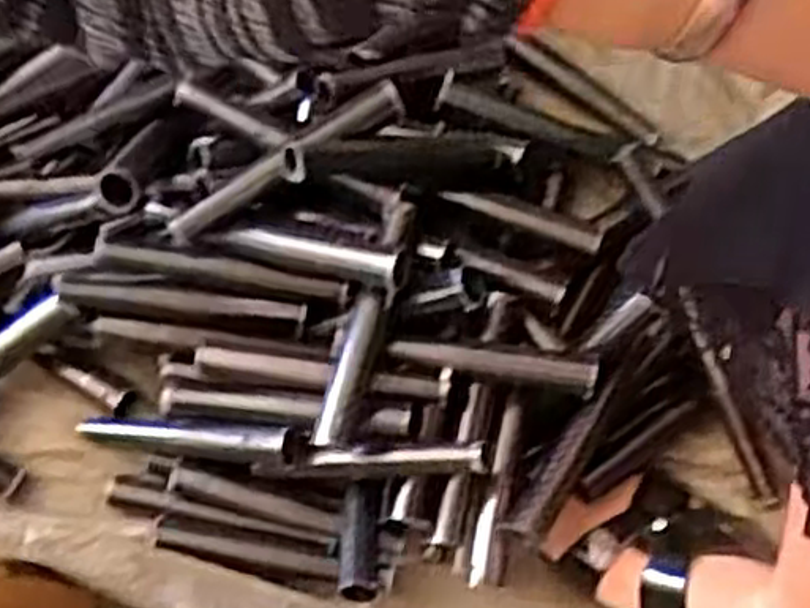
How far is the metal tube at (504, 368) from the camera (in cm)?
61.5
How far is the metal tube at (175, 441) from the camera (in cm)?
66.0
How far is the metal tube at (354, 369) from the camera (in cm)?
59.5
